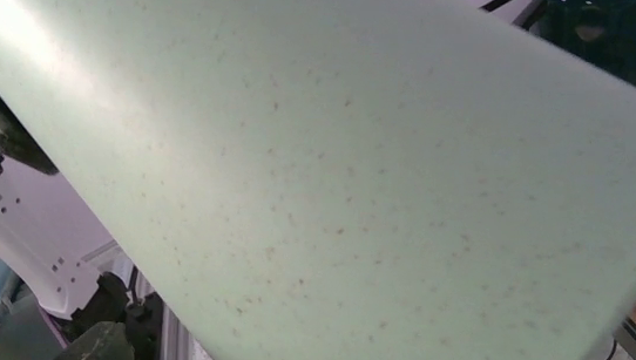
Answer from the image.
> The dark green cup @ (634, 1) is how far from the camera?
roughly 10.2 in
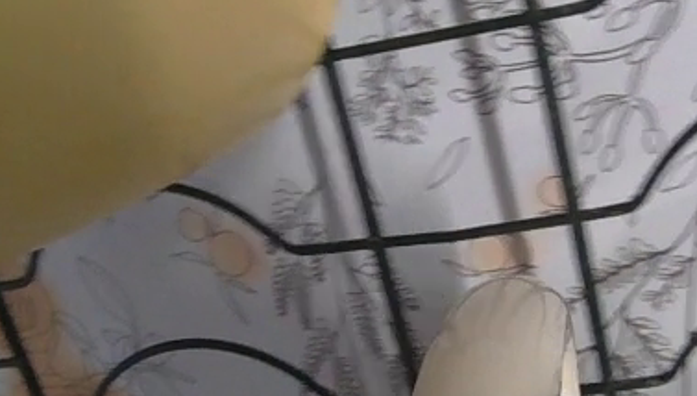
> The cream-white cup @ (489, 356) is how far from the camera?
roughly 3.6 in
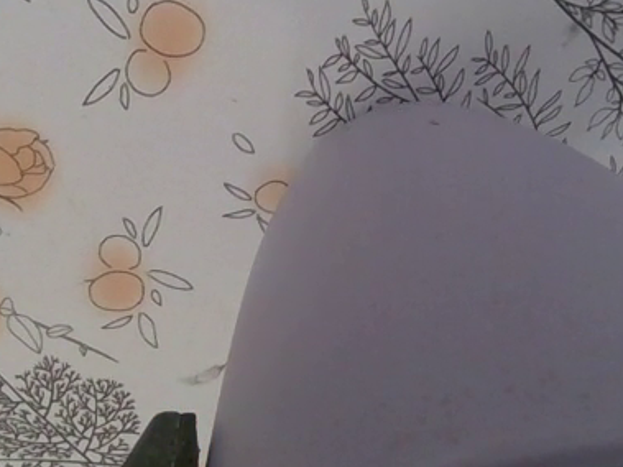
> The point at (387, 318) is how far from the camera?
roughly 3.3 in
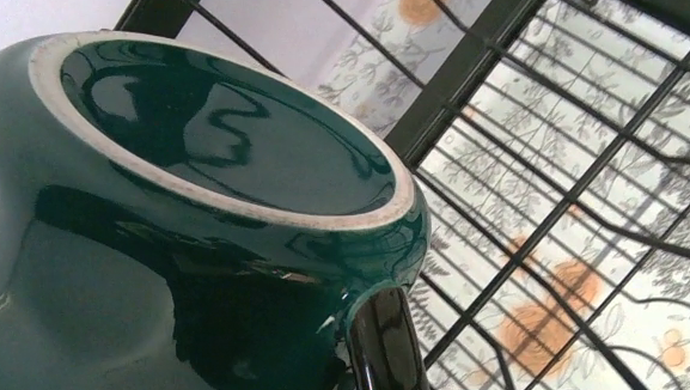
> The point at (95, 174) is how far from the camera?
roughly 2.8 in
